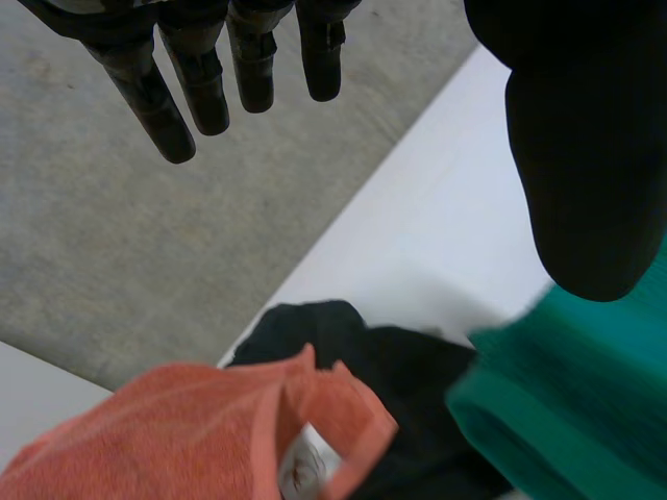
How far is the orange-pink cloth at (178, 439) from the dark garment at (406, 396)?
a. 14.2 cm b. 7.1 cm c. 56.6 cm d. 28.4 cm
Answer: a. 14.2 cm
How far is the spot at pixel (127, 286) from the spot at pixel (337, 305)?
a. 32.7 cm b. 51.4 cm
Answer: a. 32.7 cm
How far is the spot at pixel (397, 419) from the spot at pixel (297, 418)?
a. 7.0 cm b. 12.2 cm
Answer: a. 7.0 cm
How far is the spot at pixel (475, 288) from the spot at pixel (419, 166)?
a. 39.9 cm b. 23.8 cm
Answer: b. 23.8 cm
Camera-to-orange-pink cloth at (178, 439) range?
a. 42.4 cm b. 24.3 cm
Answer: b. 24.3 cm
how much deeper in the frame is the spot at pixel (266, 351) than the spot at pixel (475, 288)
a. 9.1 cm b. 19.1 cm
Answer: a. 9.1 cm
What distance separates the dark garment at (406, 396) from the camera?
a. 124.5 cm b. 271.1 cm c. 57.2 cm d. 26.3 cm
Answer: d. 26.3 cm
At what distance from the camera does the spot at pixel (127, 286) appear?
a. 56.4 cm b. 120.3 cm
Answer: a. 56.4 cm
